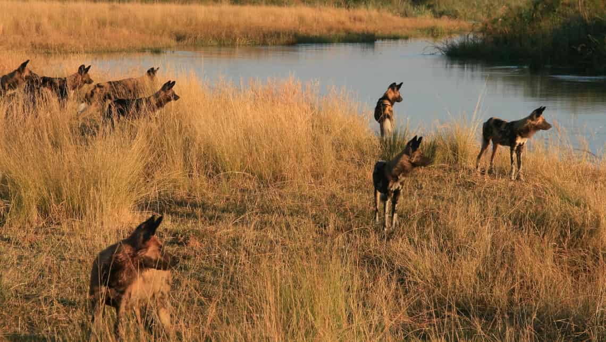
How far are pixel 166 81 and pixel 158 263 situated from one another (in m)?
18.3

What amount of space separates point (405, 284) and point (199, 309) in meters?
1.69

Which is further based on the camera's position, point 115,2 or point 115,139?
point 115,2

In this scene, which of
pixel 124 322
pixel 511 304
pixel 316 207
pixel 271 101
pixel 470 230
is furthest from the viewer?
pixel 271 101

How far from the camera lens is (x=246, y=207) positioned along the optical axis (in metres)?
12.5

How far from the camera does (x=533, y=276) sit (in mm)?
9031

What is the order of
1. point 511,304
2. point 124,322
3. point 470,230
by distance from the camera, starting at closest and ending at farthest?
point 124,322, point 511,304, point 470,230

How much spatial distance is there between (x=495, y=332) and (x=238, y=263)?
2084mm

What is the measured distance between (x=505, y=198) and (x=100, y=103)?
850 centimetres

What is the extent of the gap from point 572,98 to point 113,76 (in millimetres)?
10372

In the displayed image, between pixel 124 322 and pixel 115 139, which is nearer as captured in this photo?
pixel 124 322

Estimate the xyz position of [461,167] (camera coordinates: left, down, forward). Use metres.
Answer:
(-1.94, -0.05, 16.56)

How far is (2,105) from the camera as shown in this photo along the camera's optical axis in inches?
650

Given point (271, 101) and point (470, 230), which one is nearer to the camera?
point (470, 230)

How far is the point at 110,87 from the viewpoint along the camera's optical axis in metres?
21.4

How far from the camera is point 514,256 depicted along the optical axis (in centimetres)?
974

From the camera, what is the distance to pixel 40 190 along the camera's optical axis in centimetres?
1145

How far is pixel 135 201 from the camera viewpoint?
41.1 ft

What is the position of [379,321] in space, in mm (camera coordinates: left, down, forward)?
(-444, 870, 7797)

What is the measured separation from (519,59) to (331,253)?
38.3m

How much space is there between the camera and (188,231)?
36.4 feet

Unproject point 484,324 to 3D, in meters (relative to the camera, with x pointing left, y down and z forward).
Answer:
(-1.09, 0.92, 8.08)

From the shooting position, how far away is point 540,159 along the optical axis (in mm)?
15914
